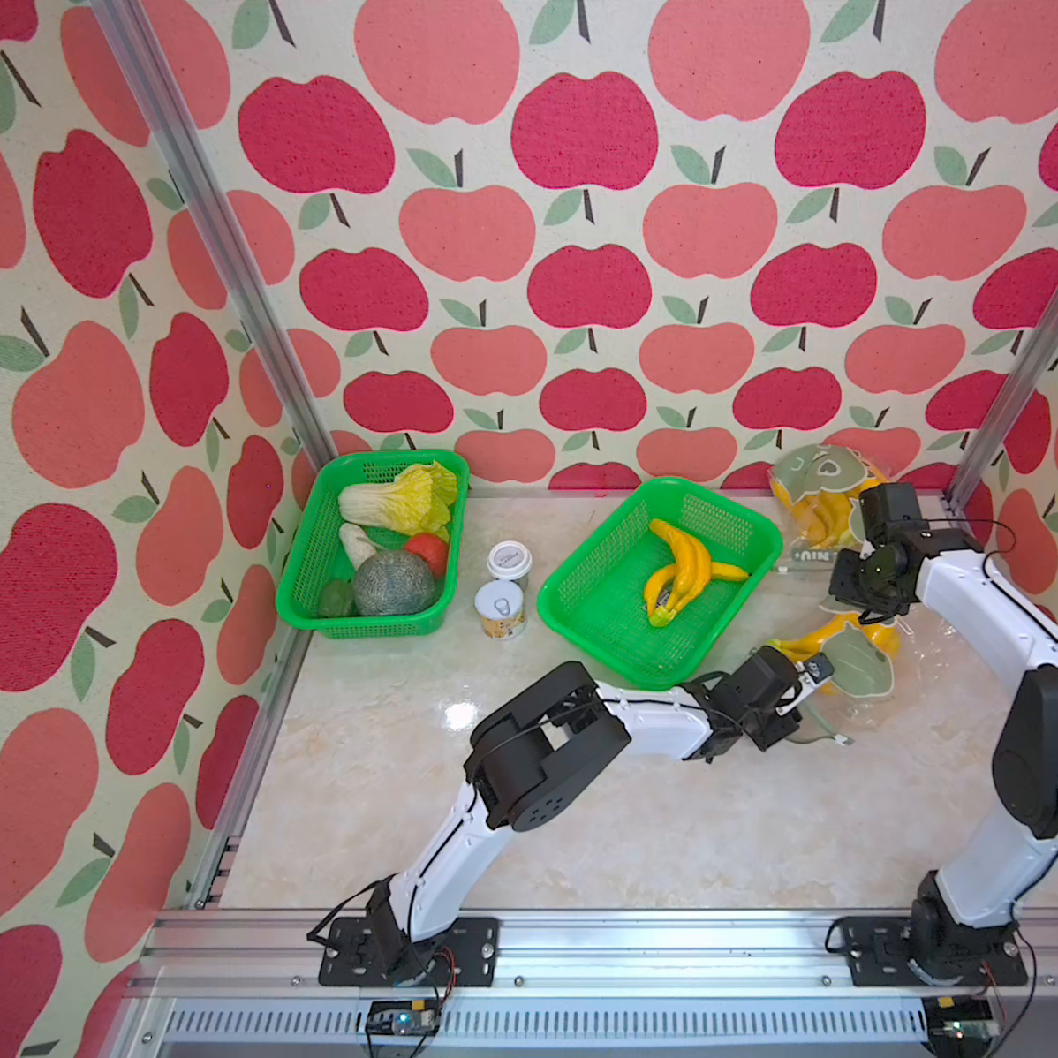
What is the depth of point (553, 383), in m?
1.10
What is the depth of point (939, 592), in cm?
63.3
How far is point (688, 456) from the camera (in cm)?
121.8
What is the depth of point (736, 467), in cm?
124.1
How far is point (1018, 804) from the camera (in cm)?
51.0
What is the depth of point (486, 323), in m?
1.01
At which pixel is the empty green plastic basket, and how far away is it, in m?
(597, 594), 1.077 m
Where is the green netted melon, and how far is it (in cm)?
(392, 583), 96.0 cm
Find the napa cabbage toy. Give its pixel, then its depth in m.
(419, 500), 1.086 m
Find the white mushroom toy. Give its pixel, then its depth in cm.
(357, 547), 110.0 cm
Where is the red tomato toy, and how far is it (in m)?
(426, 545), 1.066 m
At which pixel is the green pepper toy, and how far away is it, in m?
(337, 598), 1.015 m
